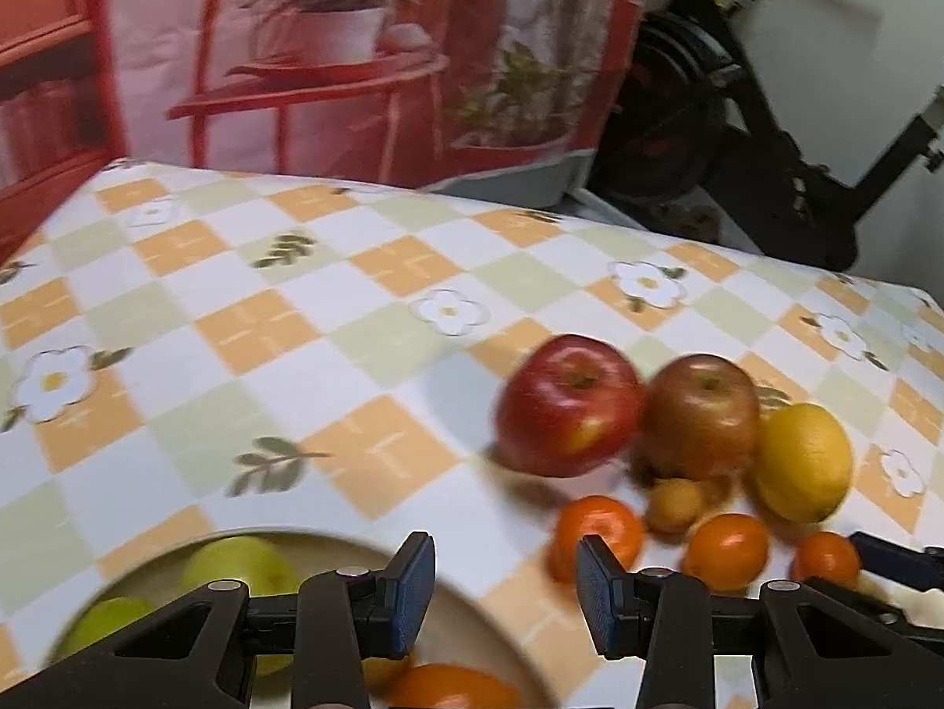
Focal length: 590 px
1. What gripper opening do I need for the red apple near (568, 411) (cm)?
Approximately 6.0 centimeters
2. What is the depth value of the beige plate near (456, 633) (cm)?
Approximately 20.2 centimeters
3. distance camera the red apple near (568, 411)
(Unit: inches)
Approximately 9.4 inches
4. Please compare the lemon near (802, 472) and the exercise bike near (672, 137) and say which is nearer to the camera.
The lemon
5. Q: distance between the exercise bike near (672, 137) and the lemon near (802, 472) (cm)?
Approximately 119.3 centimeters
